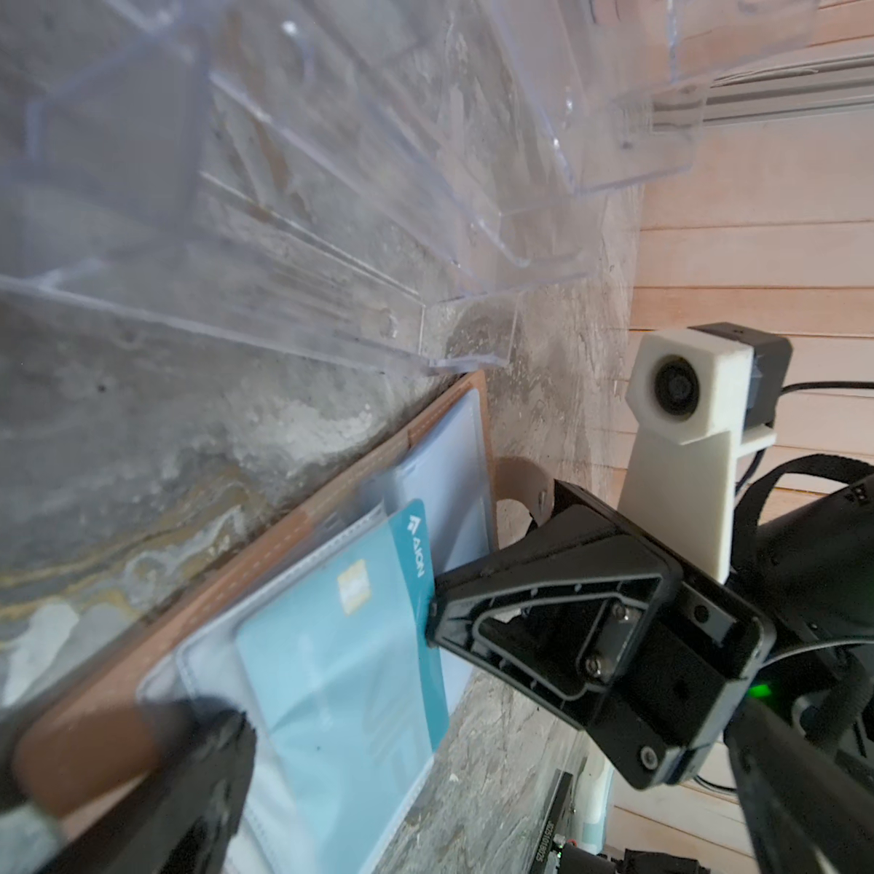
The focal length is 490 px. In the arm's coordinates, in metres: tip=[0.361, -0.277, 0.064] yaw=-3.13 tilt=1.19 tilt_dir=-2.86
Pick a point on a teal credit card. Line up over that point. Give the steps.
Teal credit card: at (342, 666)
Going straight down, the gripper lands at: (313, 668)
Offset right in the picture ≈ 0.009 m
Offset up in the picture ≈ -0.005 m
Picture right, in the arm's axes = (cos(yaw), sin(yaw)) = (cos(-3.13), sin(-3.13)) = (-1.000, -0.012)
Picture up, in the arm's axes = (-sin(yaw), cos(yaw)) = (0.012, -1.000)
Move = offset right × picture right + offset up × picture up = 0.009 × (-1.000, -0.012) + (-0.005) × (0.012, -1.000) = (-0.009, 0.005) m
Goal = tip + move = (0.361, -0.277) + (-0.009, 0.005) = (0.352, -0.272) m
Distance to move = √((-0.009)² + 0.005²) = 0.010 m
Lined up before the move (within 0.02 m)? 0.010 < 0.02, so yes
